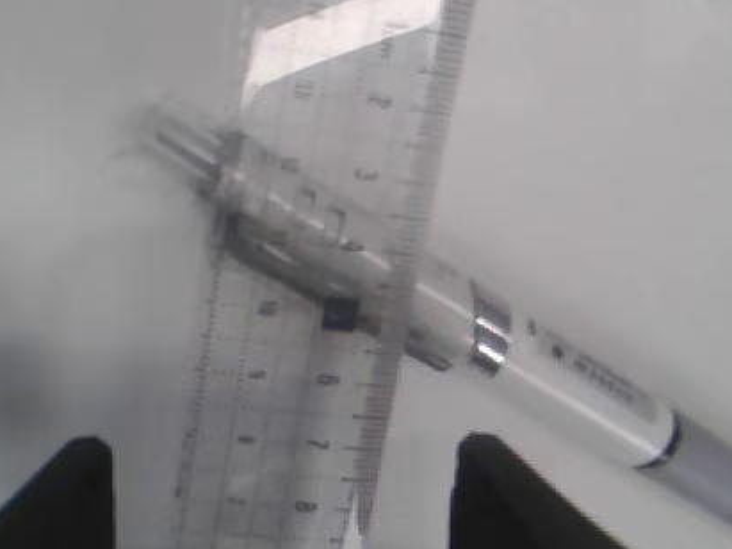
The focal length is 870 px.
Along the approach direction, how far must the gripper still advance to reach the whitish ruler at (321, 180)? 1.5 cm
